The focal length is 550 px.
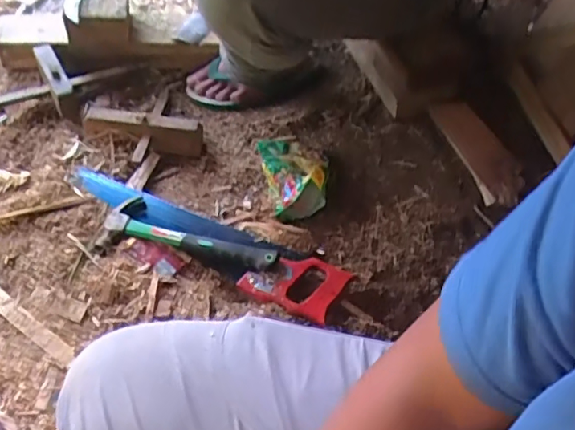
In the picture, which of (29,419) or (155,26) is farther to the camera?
(155,26)

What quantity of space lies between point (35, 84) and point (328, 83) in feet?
1.803

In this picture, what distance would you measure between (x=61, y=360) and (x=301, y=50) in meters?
0.530

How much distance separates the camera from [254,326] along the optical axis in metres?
0.554

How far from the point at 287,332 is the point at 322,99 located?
0.639 meters

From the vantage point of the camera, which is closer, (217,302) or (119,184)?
(217,302)

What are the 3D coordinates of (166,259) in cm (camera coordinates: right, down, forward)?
(-18.0, 6.7, 82.0)

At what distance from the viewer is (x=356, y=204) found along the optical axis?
0.947m

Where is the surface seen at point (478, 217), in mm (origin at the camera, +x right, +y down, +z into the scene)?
(305, 4, 877)

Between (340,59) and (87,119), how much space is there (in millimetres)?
566

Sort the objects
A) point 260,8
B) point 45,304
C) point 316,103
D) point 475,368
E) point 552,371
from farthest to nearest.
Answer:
point 316,103
point 45,304
point 260,8
point 475,368
point 552,371

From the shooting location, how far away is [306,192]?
2.856ft

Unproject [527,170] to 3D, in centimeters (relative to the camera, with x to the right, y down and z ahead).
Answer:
(37.8, -7.0, 86.7)

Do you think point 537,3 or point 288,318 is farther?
point 537,3

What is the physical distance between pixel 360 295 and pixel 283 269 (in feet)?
0.386

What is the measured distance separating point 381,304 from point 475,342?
470mm

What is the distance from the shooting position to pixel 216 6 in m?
0.691

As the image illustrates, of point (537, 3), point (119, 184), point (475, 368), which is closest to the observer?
point (475, 368)

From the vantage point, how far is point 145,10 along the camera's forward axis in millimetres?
1193

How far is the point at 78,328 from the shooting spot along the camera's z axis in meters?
0.750

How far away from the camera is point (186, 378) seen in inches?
20.25

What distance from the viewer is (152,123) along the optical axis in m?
0.943

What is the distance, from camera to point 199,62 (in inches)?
44.11
